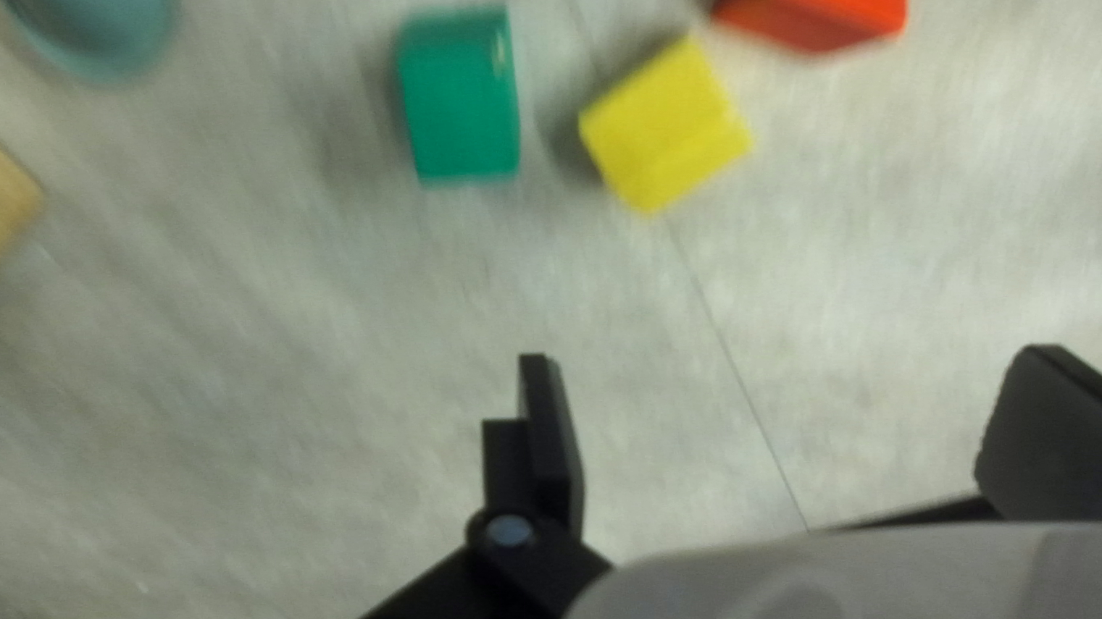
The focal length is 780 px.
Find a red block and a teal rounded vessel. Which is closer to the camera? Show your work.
Red block: pixel (816, 7), depth ≈ 20.1 cm
Teal rounded vessel: pixel (99, 22), depth ≈ 23.5 cm
Compare the depths: 20.1 < 23.5
Answer: red block
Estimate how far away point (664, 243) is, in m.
0.291
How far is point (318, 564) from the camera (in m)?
0.442
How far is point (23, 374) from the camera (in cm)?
35.4
